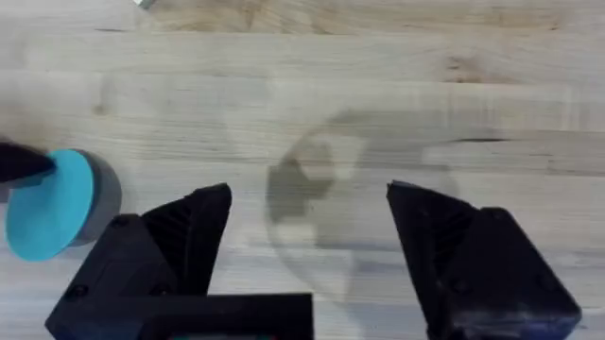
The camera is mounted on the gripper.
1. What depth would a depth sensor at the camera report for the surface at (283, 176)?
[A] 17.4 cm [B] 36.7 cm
B
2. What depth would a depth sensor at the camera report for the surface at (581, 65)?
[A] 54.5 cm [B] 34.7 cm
B
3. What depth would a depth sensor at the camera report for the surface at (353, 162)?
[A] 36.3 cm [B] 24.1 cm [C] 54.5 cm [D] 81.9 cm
A
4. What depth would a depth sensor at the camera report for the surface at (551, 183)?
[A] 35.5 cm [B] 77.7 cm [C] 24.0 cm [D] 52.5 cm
A
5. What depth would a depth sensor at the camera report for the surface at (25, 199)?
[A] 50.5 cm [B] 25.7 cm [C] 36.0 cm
C
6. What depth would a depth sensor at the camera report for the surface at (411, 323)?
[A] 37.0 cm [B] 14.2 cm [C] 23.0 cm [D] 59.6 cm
A
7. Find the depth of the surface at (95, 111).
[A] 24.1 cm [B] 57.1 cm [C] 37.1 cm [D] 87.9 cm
C
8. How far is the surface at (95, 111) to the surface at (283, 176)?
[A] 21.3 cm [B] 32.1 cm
A
